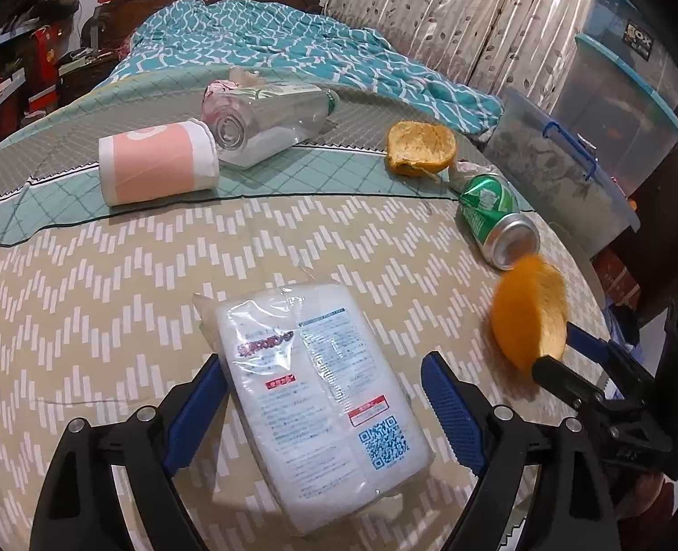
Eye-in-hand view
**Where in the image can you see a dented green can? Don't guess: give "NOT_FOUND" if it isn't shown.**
x=496, y=218

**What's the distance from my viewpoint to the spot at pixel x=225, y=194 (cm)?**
19.0 cm

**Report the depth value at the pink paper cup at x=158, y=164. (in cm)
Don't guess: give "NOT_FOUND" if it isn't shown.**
14.3 cm

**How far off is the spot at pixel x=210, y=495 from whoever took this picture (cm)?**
8.3 cm

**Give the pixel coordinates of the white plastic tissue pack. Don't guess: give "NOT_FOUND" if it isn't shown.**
x=320, y=394

